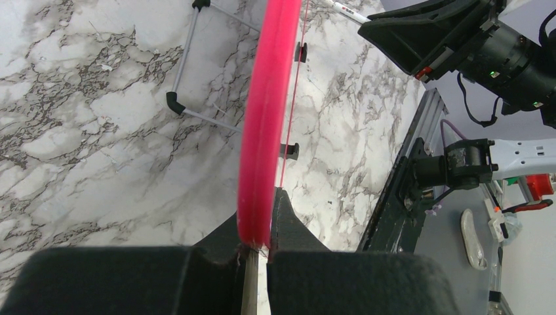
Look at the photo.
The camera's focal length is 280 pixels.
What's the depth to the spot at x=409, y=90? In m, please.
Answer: 0.69
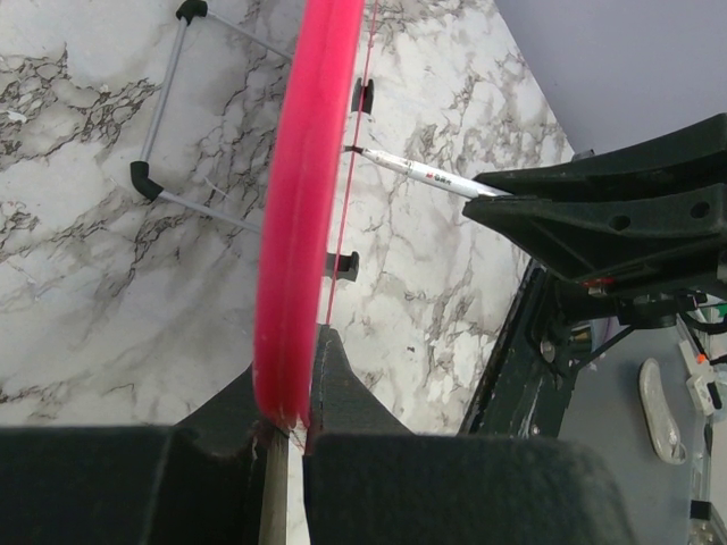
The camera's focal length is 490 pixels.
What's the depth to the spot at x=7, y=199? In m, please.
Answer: 0.24
